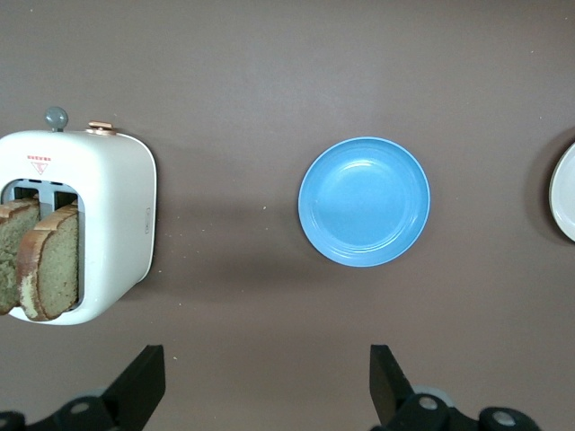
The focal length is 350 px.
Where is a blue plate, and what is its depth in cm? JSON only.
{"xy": [363, 202], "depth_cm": 54.0}
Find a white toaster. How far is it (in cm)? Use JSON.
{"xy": [117, 224], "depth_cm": 40.6}
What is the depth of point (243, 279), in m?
0.568
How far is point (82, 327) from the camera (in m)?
0.576
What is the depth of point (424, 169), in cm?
53.9
